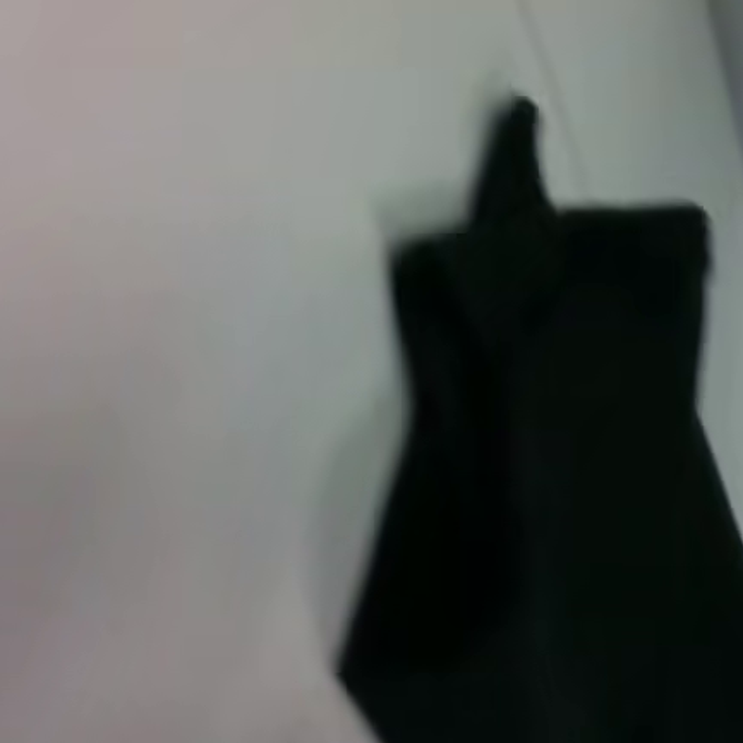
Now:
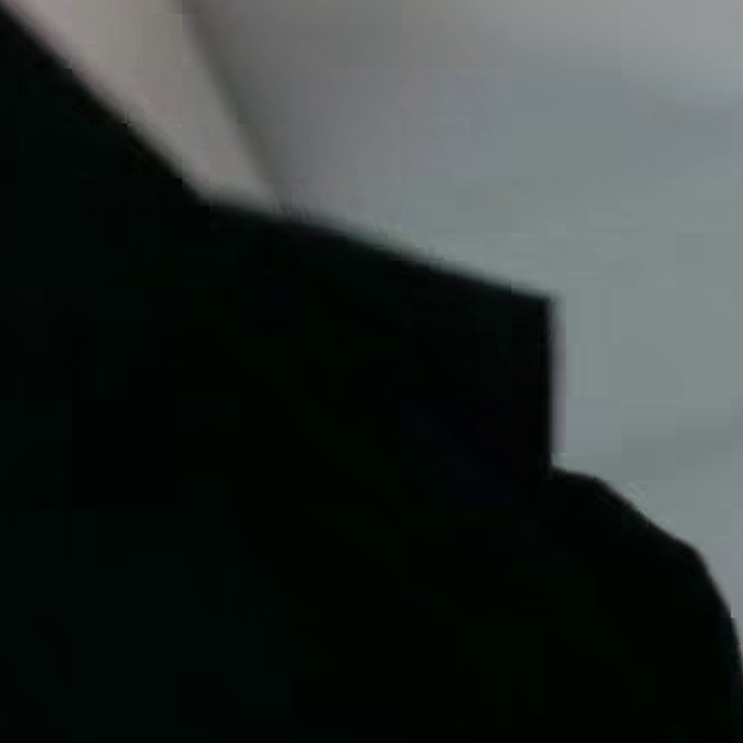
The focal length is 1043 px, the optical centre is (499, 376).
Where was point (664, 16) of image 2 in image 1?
out of view
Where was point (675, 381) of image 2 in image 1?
out of view
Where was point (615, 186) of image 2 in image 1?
out of view
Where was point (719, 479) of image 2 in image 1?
out of view
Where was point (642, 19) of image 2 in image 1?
out of view
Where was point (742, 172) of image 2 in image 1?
out of view
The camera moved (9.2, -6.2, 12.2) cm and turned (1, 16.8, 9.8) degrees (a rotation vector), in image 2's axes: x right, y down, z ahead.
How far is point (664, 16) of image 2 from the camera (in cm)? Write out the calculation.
In image 1: out of view, so can't triangulate
Depth by eye ≈ 89.1 cm
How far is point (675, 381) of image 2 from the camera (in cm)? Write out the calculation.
In image 1: out of view, so can't triangulate
Depth by eye ≈ 113.3 cm
